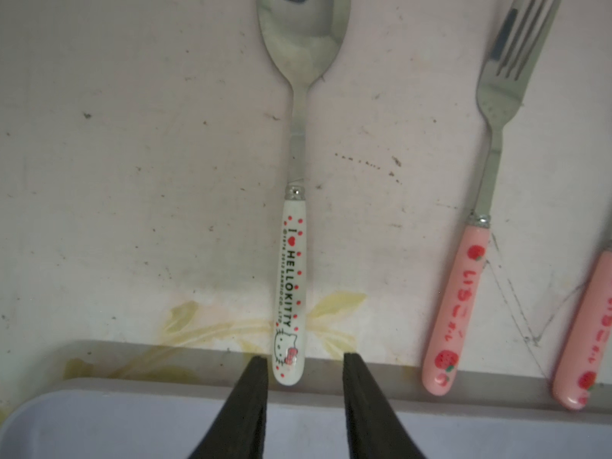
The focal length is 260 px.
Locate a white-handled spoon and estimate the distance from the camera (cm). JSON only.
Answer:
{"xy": [291, 285], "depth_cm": 11.5}

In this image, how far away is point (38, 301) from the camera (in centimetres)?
11.8

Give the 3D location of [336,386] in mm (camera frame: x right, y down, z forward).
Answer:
(16, 77, 136)

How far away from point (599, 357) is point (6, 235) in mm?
289

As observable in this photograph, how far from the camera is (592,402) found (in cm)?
15.2

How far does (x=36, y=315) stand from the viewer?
0.389 ft

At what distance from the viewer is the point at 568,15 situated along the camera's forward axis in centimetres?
11.7

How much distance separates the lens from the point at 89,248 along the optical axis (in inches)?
4.56

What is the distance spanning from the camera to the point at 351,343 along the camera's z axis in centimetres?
13.4

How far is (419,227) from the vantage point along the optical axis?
5.01 inches

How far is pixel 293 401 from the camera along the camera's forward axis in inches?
5.03

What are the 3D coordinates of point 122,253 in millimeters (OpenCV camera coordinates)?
(-83, 10, 117)

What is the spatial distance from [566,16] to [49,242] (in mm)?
254

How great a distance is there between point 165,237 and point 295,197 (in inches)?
2.45
